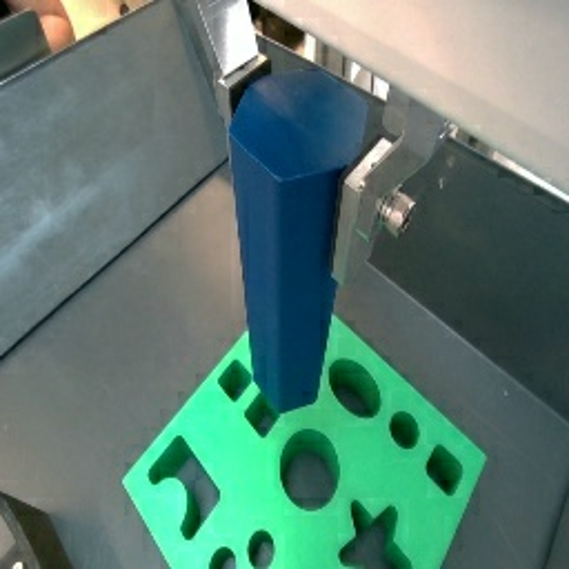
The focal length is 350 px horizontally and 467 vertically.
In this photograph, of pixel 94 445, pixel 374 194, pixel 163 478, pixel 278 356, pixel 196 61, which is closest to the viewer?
pixel 374 194

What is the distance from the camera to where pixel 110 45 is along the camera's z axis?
47.5 centimetres

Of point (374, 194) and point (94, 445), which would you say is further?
point (94, 445)

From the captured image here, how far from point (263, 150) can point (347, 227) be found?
3.6 cm

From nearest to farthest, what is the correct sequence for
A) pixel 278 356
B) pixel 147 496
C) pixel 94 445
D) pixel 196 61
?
1. pixel 278 356
2. pixel 147 496
3. pixel 94 445
4. pixel 196 61

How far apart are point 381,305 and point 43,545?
385 mm

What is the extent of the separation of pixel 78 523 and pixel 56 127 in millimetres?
357

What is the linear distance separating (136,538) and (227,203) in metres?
0.342

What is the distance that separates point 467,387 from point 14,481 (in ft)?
1.590

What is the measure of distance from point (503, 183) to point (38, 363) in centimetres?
51.8

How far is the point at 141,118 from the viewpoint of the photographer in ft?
1.642

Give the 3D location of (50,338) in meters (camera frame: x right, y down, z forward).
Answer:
(-0.283, 0.051, 0.427)

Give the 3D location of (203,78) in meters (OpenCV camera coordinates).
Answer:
(-0.119, -0.246, 0.551)

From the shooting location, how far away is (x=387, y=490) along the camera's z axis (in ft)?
0.955

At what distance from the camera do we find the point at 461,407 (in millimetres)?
369

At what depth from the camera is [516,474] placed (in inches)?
13.28

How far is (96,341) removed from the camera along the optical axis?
16.66 inches

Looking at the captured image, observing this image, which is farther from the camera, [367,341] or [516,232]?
[367,341]

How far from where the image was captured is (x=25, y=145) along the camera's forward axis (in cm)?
42.7

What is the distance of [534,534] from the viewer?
1.030 feet

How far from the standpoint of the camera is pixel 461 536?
0.316 meters

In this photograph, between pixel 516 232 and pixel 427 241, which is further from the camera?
pixel 427 241

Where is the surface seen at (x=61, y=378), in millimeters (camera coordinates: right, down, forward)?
(-254, 83, 402)
